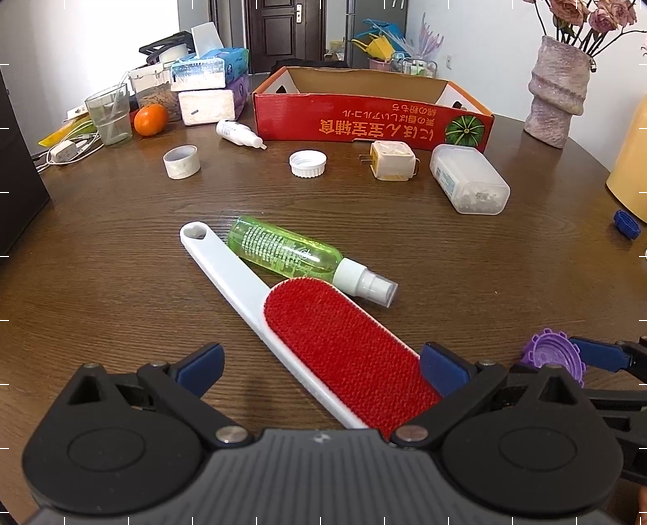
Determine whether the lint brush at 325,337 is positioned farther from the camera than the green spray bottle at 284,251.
No
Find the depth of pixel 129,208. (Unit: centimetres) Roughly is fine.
30 centimetres
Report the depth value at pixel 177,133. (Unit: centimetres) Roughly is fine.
46 centimetres
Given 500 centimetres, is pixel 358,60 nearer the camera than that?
Yes
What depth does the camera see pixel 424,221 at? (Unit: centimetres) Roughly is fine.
29 centimetres
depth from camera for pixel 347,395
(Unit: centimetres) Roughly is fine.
14 centimetres
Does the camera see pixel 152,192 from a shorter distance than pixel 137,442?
No
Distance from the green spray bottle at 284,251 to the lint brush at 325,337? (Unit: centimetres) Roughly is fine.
7 centimetres
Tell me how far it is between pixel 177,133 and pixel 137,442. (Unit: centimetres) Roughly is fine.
53 centimetres
